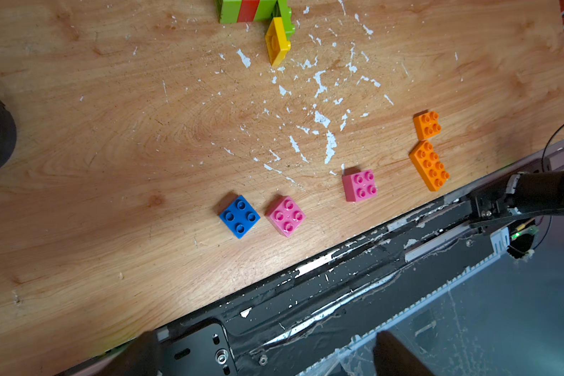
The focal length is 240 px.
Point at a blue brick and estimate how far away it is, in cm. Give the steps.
Position in the image: (240, 217)
Opposite edges: (229, 205), (250, 228)
Apparent size = √((250 − 229)² + (228 − 205)²) = 31 px
Actual size ≈ 3.2 cm
Distance = focal length × actual size / apparent size = 240 × 3.2 / 31 = 24.8 cm
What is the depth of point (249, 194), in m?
0.28
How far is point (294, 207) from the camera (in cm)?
27.2
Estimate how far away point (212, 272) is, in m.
0.26
